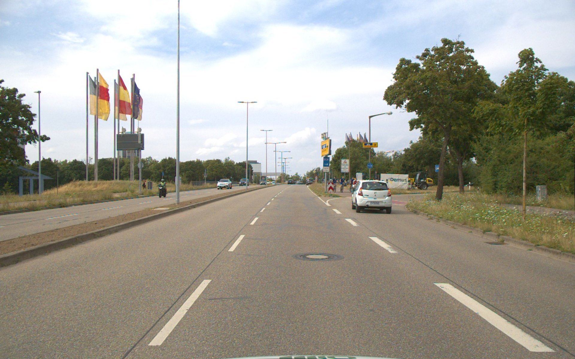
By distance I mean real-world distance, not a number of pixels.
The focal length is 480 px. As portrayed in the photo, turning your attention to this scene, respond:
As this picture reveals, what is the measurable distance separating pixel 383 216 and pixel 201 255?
1292 centimetres

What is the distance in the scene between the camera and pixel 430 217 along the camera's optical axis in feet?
67.9

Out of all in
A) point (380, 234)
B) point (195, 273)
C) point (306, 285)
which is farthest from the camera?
point (380, 234)

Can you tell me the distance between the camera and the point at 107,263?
28.5 ft

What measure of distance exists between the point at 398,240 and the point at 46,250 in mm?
8263

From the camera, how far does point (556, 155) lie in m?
31.3

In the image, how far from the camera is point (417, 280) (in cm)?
747

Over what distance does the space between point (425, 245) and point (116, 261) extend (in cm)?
697

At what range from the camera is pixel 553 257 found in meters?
9.89

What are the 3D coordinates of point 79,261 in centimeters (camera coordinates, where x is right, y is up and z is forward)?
(-393, -149, 894)

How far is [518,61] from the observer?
1534 cm

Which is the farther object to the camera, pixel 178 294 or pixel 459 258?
pixel 459 258

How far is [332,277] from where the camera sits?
24.9 ft

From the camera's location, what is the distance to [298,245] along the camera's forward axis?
11.3m

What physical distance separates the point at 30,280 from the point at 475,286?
660 cm

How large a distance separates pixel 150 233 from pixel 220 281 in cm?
683

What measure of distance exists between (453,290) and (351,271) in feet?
6.06

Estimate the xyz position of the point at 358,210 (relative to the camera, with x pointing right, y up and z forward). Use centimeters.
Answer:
(317, -151, 2291)

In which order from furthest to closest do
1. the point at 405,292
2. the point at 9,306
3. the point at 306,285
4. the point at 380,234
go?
1. the point at 380,234
2. the point at 306,285
3. the point at 405,292
4. the point at 9,306

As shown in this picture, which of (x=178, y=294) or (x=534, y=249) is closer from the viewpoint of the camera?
(x=178, y=294)

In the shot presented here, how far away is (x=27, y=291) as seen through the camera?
21.2ft

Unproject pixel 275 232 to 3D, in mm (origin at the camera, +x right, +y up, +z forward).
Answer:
(-480, -1560, 14020)

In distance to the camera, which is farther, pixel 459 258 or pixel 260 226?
pixel 260 226
